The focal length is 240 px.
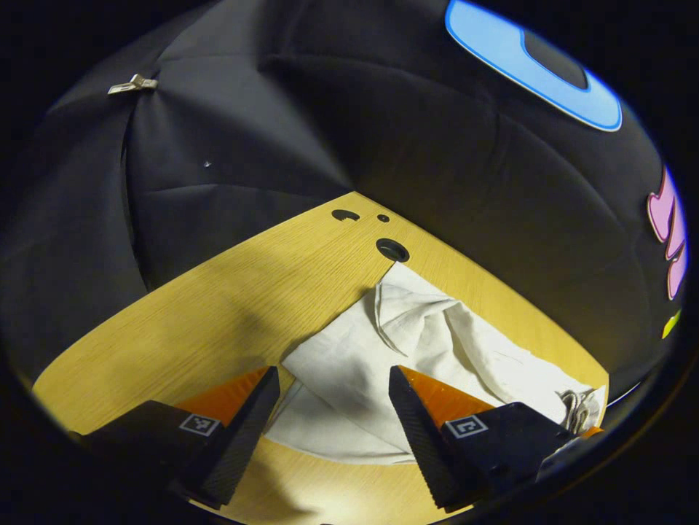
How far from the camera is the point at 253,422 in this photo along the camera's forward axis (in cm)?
7.9

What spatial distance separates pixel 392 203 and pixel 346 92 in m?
0.257

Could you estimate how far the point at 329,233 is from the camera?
12.68 inches

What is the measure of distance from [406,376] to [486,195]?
326mm

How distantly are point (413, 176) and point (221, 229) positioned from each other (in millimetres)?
413

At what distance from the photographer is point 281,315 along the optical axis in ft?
0.623

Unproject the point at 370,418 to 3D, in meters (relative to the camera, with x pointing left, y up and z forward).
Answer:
(-0.017, -0.130, 0.136)

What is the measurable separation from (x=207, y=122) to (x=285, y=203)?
26.8cm

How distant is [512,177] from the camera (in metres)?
0.258

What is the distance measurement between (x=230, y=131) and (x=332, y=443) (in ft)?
1.716

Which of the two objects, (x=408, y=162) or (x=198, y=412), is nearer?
(x=198, y=412)

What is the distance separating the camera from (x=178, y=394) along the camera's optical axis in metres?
0.100

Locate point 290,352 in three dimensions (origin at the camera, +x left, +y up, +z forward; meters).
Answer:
(0.045, -0.080, 0.165)

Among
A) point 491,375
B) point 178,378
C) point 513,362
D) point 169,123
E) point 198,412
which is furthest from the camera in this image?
point 169,123

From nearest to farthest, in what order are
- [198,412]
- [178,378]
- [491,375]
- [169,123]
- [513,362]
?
[198,412] → [178,378] → [491,375] → [513,362] → [169,123]

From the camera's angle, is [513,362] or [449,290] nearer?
[513,362]

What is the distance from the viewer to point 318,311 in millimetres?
208

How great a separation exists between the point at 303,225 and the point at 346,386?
24.0 centimetres

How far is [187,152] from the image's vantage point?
0.324m

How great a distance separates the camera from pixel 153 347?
0.116 meters

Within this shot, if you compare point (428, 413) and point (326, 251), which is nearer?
point (428, 413)

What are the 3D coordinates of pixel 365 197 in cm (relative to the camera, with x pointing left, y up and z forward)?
(-3.4, 15.5, 47.5)

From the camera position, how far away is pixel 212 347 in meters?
0.142
